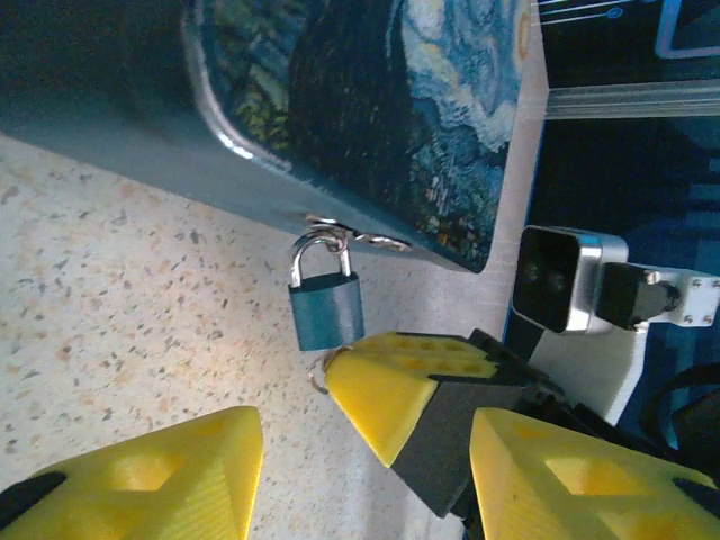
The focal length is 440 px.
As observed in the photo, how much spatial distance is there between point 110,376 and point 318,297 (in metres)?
0.067

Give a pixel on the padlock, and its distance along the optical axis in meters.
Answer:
(326, 312), 0.145 meters

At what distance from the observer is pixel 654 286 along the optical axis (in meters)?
0.157

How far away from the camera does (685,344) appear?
1.974ft

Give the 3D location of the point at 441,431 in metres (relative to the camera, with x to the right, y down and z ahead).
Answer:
(0.028, 0.057, 0.152)

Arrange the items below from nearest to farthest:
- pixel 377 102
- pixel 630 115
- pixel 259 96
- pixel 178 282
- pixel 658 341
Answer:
pixel 259 96
pixel 377 102
pixel 178 282
pixel 658 341
pixel 630 115

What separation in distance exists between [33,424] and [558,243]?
0.184 meters

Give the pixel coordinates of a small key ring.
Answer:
(316, 372)

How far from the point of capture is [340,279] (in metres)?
0.149

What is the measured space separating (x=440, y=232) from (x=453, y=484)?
0.092 m

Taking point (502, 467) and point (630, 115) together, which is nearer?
point (502, 467)

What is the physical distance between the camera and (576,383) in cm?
17.8

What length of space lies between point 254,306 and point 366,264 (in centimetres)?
9.1

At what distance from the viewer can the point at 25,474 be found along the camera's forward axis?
0.371ft

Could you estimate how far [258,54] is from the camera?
0.062 metres

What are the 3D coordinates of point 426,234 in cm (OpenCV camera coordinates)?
(2.0, -1.0, 13.1)

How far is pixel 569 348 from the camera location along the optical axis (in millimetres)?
186

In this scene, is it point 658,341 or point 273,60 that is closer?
point 273,60

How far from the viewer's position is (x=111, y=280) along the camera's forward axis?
12.6 cm
